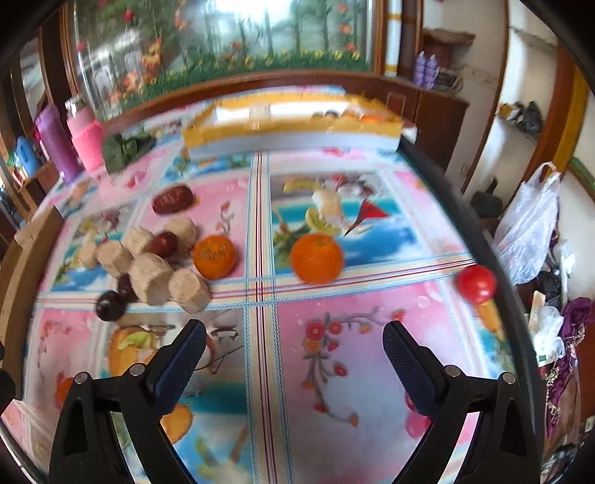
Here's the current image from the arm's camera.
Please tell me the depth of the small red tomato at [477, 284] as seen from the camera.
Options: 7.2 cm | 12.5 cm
12.5 cm
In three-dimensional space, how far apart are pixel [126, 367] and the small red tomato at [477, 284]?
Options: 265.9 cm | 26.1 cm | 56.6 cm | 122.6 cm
26.1 cm
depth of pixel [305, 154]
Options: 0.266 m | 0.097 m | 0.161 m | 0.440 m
0.266 m
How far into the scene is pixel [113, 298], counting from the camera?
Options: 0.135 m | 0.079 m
0.135 m
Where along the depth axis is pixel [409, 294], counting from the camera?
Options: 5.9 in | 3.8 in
5.9 in
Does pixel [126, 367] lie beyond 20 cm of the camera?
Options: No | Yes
No
